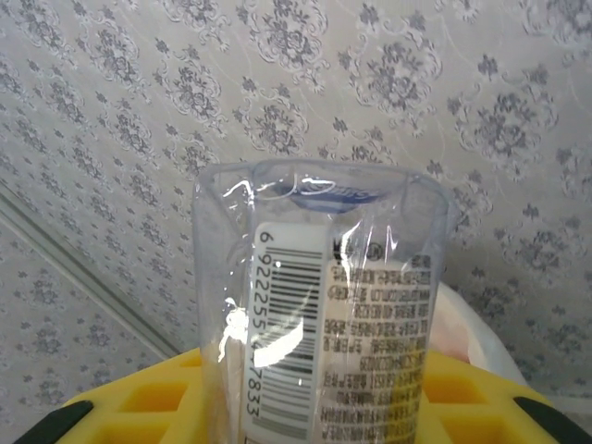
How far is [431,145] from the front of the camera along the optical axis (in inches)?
11.43

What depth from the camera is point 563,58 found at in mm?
222

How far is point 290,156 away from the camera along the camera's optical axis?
1.140 feet

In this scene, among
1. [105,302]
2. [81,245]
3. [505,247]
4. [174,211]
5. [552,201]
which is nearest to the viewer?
[552,201]

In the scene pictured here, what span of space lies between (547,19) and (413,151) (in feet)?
0.386

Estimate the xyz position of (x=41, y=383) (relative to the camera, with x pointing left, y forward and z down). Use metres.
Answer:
(0.437, 0.610, 0.275)

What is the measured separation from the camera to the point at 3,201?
1.994 ft

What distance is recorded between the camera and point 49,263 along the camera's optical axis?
65.3 cm

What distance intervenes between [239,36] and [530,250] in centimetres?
31.1

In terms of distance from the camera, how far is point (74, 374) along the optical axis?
651 mm

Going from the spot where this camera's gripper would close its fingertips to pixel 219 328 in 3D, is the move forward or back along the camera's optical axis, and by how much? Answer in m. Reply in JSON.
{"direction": "back", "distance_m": 0.027}

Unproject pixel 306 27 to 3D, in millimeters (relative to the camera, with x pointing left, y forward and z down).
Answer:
(-7, 265, -144)

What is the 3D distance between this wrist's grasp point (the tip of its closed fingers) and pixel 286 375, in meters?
0.039

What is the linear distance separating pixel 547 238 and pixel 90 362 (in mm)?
751

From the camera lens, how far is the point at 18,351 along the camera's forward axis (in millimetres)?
595

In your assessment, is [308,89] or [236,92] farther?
[236,92]

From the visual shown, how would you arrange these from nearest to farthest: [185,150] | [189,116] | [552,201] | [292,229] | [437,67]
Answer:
[292,229], [437,67], [552,201], [189,116], [185,150]

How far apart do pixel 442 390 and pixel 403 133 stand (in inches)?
9.87

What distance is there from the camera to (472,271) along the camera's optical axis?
0.361 metres

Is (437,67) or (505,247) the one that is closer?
(437,67)

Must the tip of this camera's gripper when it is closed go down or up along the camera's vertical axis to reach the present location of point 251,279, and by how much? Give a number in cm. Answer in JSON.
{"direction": "up", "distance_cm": 2.6}

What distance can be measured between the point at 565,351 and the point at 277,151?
0.376 meters

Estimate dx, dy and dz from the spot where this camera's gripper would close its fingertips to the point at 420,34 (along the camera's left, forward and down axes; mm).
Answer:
(-82, 149, -162)

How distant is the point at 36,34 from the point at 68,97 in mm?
65

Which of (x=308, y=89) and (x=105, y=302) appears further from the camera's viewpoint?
(x=105, y=302)

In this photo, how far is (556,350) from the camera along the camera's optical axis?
1.279 feet

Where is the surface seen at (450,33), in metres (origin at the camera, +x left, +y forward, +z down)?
(-0.100, 0.235, -0.124)
